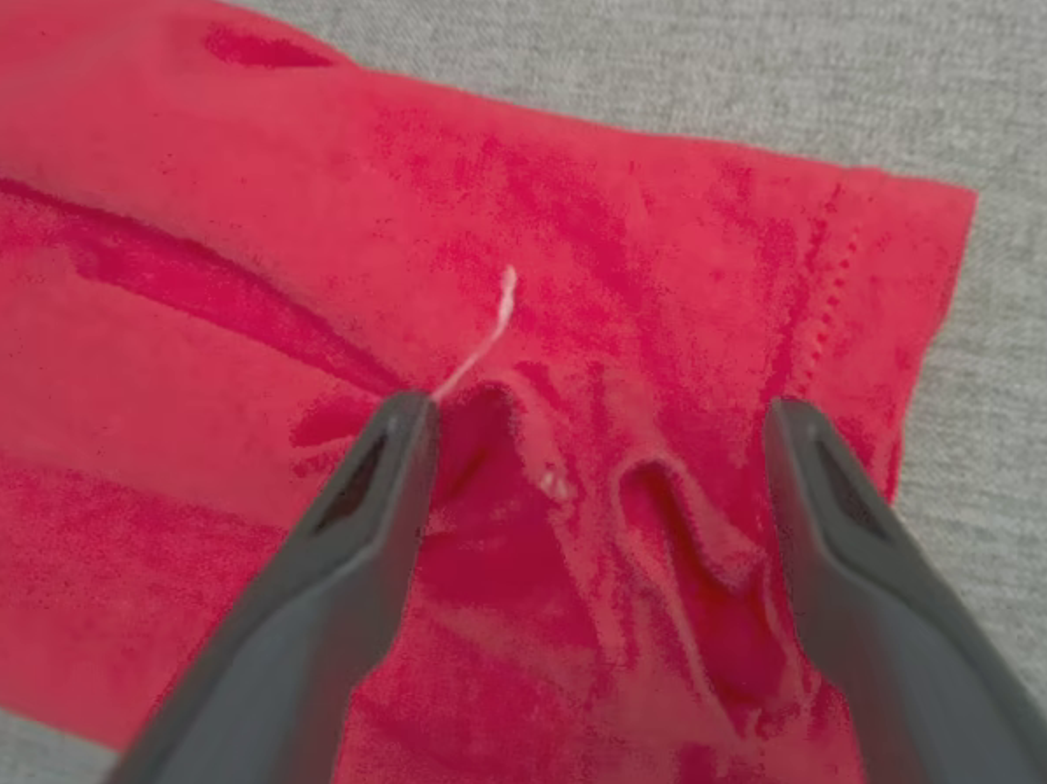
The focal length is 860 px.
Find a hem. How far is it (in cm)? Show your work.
Location: (850, 293)
Endpoints: (804, 310), (931, 344)
Apparent size = √((931 − 804)² + (344 − 310)²) = 131 px
Real size ≈ 1.8 cm
Depth = focal length × real size / apparent size = 860 × 1.8 / 131 = 11.8 cm
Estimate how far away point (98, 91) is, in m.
0.15
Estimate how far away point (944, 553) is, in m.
0.12
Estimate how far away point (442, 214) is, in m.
0.13
